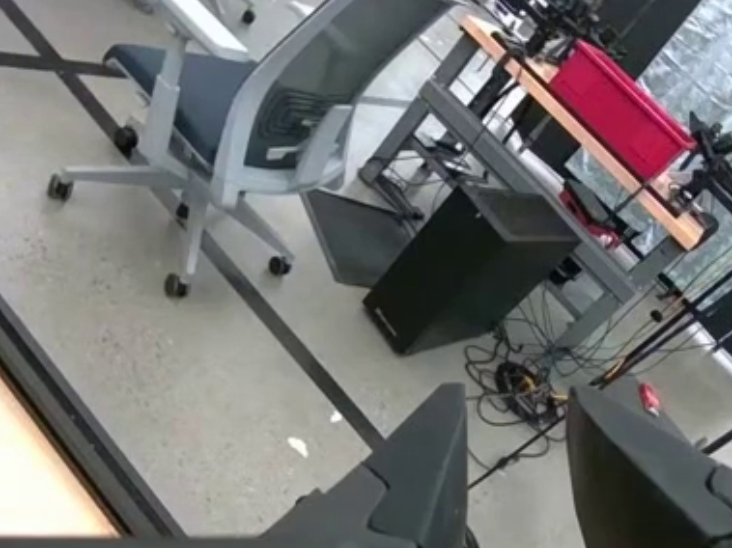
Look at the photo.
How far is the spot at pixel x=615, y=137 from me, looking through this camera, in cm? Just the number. 209.2
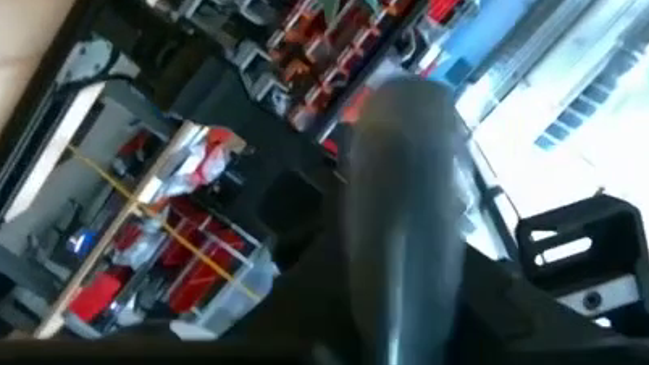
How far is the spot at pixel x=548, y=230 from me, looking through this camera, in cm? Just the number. 18.7
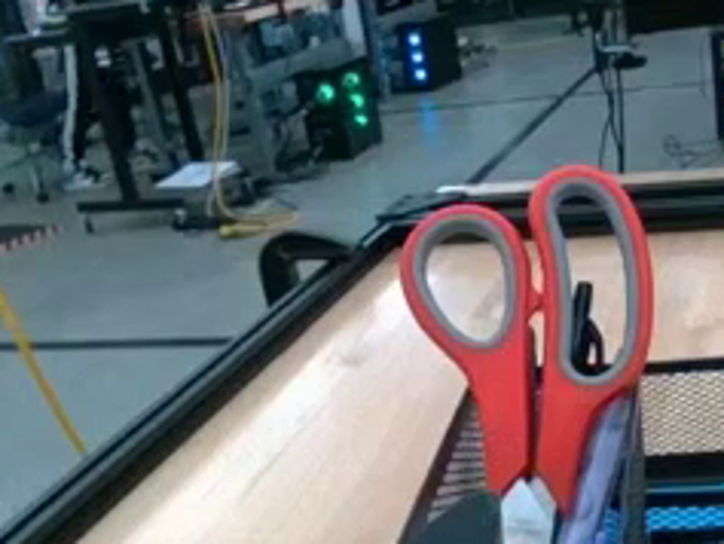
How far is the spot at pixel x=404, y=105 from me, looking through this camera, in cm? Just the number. 577.2
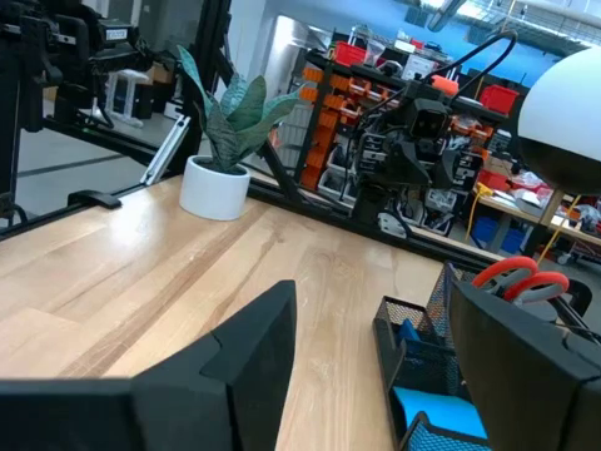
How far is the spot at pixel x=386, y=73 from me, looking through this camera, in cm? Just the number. 212.4
